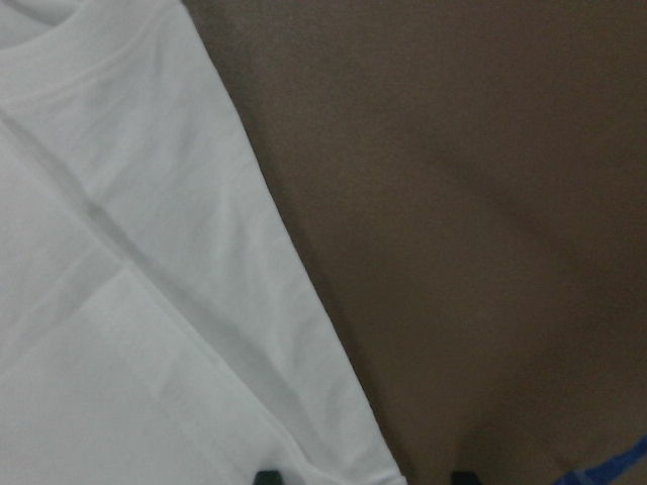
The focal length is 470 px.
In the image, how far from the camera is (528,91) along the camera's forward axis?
0.156 metres

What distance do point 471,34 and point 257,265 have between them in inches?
4.23

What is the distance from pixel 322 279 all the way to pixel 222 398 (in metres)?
0.052

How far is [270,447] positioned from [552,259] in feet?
0.363

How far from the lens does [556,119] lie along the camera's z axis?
0.155 m

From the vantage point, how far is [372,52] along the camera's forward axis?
0.531 feet

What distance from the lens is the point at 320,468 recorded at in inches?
6.01

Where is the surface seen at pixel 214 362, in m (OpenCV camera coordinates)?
(-0.037, 0.041, 0.157)

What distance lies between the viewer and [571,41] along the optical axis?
15.6cm

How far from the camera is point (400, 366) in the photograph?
0.503ft

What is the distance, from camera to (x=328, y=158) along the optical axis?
16.0 cm

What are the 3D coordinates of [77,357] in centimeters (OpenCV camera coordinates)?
(-8.6, 4.0, 16.2)

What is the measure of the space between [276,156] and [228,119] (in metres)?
0.021

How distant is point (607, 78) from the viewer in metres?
0.154

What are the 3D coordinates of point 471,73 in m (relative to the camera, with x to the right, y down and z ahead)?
(0.050, -0.057, 0.158)

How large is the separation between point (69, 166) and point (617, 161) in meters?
0.187

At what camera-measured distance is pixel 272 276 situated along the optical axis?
15.8cm

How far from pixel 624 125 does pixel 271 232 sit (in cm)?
12.2
